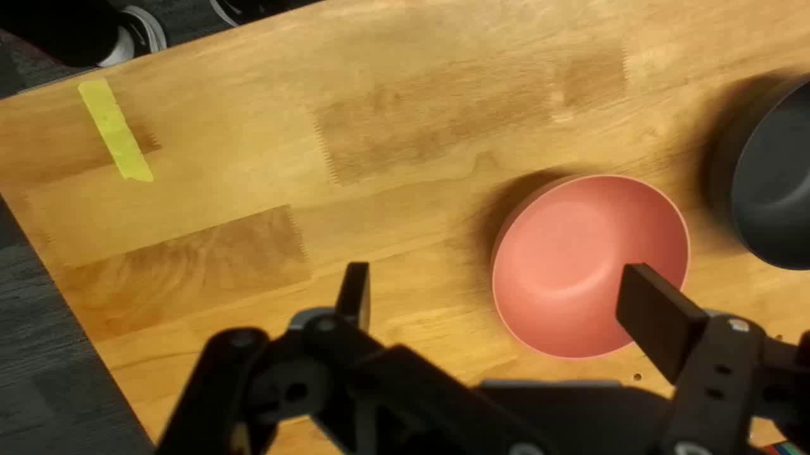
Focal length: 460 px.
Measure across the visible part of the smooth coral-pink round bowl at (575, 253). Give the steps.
True size: about 17.8 cm
Edges: (516, 338), (652, 187)
Size in pixels = sqrt((652 - 516)^2 + (338 - 187)^2) = 203 px
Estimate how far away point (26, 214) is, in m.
0.408
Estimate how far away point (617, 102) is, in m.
0.413
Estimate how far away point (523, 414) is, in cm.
8.4
